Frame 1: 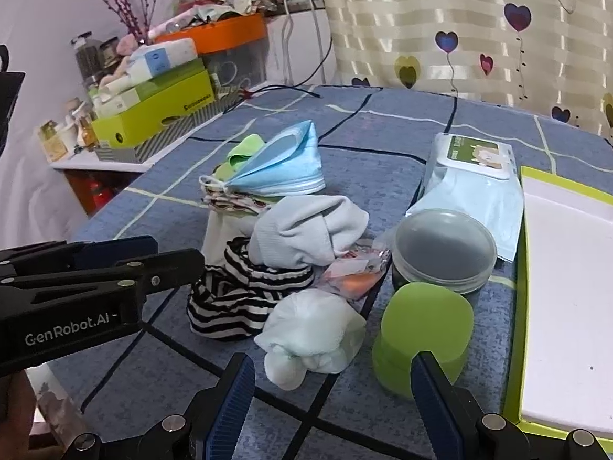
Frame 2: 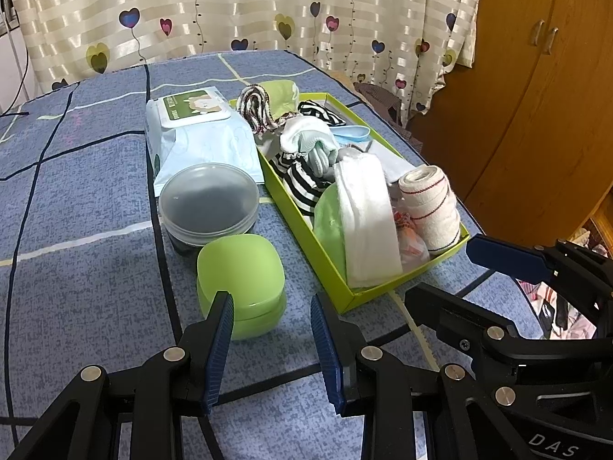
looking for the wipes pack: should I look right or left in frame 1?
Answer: right
